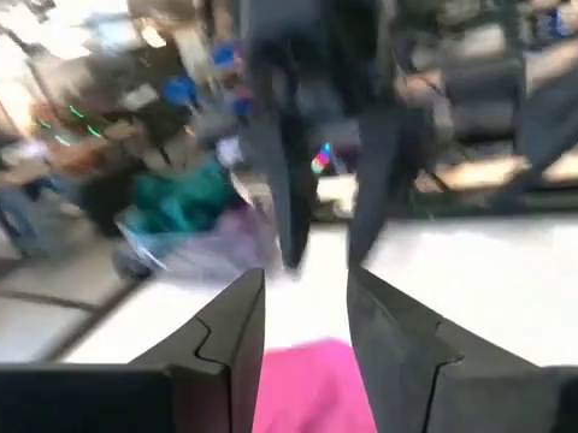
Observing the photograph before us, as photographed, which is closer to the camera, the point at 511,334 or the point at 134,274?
the point at 511,334

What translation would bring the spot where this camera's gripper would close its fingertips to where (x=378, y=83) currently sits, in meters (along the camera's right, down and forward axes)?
(0.040, -0.088, 0.092)

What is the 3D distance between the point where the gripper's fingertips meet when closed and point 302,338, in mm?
328

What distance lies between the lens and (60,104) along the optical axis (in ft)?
12.467

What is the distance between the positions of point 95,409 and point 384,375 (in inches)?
2.42

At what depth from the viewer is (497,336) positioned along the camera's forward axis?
34.9 centimetres

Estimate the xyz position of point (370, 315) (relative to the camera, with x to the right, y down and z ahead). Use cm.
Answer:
(1.8, 2.2, 8.7)

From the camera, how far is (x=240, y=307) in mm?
78

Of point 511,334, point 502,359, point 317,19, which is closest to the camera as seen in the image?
point 502,359

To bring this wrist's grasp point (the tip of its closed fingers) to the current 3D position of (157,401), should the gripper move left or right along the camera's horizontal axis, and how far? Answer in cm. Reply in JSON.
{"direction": "left", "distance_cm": 1.8}

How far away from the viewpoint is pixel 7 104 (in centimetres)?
353.8

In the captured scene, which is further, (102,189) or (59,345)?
(102,189)

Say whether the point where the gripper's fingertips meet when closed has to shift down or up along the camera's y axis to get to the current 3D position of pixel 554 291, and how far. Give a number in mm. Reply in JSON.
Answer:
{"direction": "down", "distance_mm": 52}

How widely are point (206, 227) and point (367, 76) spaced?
1.266 ft

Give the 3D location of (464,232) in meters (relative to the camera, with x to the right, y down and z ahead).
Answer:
(0.223, 0.021, 0.504)

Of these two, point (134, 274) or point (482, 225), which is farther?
point (134, 274)

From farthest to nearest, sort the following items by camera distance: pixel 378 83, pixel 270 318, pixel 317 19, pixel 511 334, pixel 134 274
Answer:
pixel 134 274 → pixel 270 318 → pixel 511 334 → pixel 378 83 → pixel 317 19

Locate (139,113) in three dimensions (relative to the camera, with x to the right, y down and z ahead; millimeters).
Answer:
(-1664, -1139, 4257)

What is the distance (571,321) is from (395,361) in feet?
1.155

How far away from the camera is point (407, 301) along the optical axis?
84 millimetres

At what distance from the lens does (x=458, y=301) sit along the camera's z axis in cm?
40.1

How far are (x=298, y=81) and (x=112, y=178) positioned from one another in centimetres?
358.6

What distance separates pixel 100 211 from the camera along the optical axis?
3366 mm

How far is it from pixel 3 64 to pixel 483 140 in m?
4.483

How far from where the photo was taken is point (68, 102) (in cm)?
384.2

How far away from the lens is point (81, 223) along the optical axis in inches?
158.13

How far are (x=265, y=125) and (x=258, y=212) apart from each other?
0.318m
